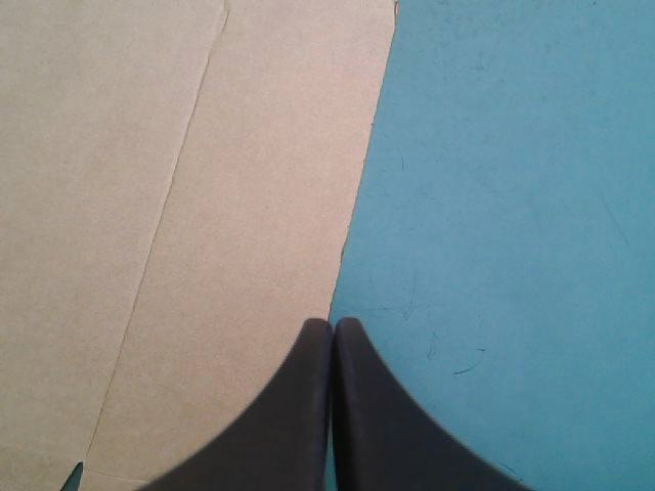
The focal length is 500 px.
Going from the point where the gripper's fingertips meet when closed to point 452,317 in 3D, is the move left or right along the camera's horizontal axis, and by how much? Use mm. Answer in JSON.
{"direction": "right", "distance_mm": 65}

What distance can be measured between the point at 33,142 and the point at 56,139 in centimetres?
1.2

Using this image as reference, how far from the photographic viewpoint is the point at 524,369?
0.865 ft

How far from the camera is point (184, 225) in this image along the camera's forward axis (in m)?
0.268

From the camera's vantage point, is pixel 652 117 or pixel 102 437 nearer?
pixel 102 437

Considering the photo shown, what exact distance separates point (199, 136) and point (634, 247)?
0.804ft

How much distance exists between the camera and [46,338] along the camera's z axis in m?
0.254

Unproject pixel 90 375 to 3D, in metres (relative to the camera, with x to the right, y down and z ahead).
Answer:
(-0.116, 0.076, 0.252)

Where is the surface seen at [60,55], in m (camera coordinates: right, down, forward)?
(-0.146, -0.092, 0.281)

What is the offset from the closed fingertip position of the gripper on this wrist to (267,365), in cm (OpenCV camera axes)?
(-3.1, 4.1, 13.5)

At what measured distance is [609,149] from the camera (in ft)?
0.947

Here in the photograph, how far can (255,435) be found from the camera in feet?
0.236

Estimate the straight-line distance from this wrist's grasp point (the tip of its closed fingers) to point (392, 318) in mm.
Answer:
148

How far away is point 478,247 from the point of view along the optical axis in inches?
10.80

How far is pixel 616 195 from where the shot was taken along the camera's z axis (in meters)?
0.284

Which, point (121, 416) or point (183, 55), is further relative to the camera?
point (183, 55)

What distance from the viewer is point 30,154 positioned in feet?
0.887

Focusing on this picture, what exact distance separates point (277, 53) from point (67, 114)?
0.391 ft

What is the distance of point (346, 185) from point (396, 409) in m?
0.203

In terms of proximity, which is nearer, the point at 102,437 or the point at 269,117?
the point at 102,437

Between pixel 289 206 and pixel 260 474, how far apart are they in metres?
0.216

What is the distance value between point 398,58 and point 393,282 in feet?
0.423

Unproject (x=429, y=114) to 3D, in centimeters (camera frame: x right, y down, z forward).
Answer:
(5.8, -6.1, 28.7)

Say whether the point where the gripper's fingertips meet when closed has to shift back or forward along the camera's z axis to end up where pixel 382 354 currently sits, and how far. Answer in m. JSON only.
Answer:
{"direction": "forward", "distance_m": 0.139}

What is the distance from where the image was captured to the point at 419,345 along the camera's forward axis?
0.863ft
